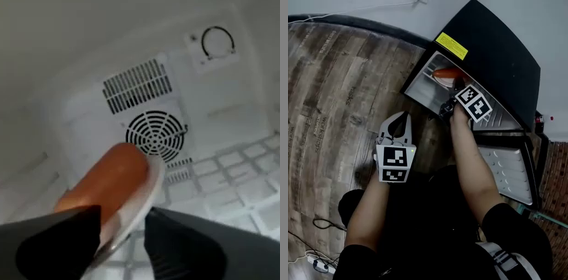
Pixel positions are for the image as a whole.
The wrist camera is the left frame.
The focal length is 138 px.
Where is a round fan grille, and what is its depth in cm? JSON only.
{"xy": [156, 134], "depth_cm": 20.9}
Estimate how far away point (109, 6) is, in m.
0.122
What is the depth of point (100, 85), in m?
0.207
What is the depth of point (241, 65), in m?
0.154
